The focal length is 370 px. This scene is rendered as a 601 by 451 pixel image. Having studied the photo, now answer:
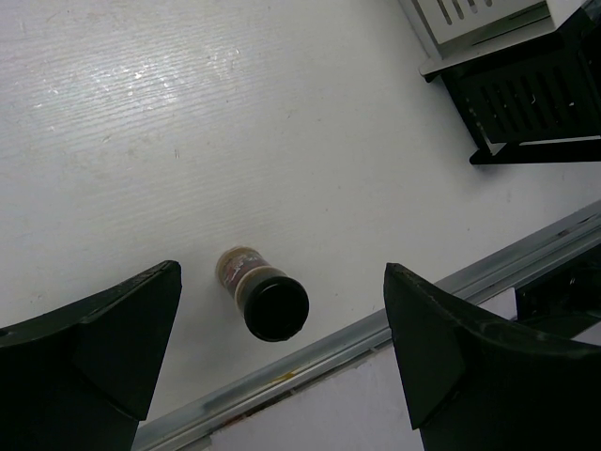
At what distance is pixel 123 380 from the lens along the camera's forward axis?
0.102 metres

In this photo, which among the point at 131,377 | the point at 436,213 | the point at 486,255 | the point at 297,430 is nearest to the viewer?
the point at 131,377

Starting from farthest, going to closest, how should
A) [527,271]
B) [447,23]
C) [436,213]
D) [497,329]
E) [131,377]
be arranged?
[527,271] > [436,213] > [447,23] > [131,377] > [497,329]

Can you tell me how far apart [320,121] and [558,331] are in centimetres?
42.5

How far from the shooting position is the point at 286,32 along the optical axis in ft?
0.991

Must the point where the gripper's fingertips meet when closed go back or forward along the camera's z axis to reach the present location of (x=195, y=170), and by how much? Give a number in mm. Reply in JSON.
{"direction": "forward", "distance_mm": 142}

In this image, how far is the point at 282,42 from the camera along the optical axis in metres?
0.302

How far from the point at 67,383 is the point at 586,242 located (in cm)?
59.3

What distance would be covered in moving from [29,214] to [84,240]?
38 mm

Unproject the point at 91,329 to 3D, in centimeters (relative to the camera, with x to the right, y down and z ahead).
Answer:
(-4.8, 2.4, 8.6)

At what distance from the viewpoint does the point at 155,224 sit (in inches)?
11.28

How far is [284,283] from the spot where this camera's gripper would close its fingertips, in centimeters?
7.2

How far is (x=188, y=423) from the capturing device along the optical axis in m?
0.324

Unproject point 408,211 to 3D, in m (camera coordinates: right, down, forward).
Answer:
(0.117, -0.017, 0.372)

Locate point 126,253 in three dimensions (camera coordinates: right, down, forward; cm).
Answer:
(-12.8, 1.8, 28.2)

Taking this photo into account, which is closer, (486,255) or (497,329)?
(497,329)

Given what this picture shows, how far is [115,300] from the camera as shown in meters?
0.101

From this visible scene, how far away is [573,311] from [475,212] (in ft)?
0.700

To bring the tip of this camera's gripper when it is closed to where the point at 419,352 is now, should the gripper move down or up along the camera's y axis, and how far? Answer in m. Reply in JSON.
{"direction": "down", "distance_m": 0.019}

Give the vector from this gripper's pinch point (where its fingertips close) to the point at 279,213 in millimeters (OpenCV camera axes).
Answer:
(-7, -30, 173)

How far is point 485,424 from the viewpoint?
0.232ft

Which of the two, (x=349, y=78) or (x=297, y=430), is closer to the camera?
(x=349, y=78)

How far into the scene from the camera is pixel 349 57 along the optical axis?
1.068 ft

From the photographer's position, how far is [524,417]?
0.199 ft

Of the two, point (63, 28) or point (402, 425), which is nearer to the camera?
point (63, 28)

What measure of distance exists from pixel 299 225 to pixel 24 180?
0.684 feet

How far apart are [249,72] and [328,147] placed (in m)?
0.091
